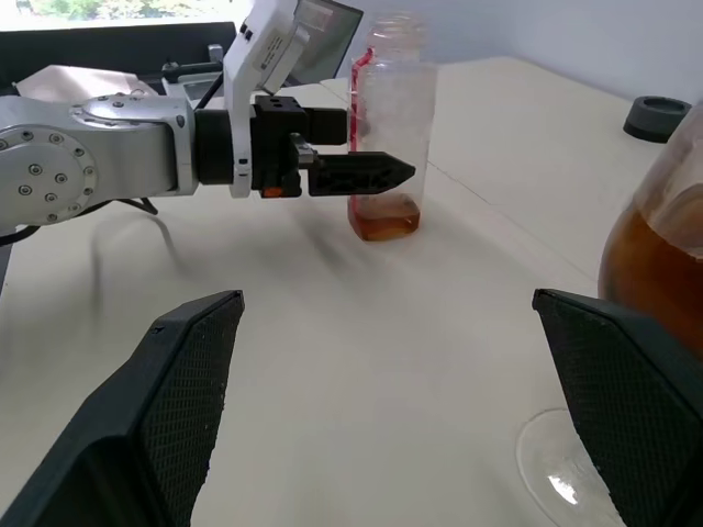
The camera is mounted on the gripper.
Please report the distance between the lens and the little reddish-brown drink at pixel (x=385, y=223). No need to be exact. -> 35 centimetres
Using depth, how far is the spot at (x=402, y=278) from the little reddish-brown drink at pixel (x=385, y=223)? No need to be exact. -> 5 centimetres
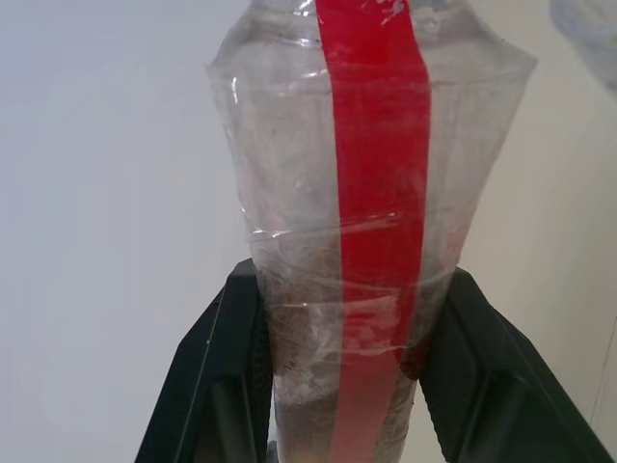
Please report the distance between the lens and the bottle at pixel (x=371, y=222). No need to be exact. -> 6 centimetres
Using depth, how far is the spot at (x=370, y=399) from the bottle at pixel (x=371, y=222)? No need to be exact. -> 4 centimetres
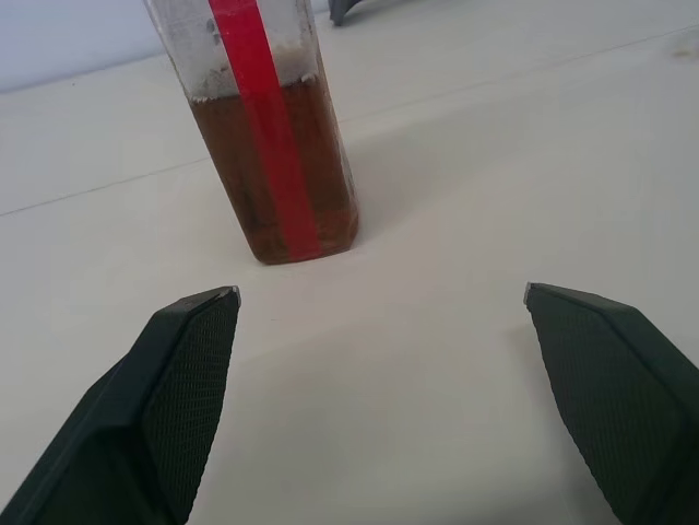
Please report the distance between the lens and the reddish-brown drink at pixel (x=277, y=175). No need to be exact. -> 15 centimetres
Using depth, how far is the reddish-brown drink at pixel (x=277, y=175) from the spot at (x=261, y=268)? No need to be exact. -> 5 centimetres
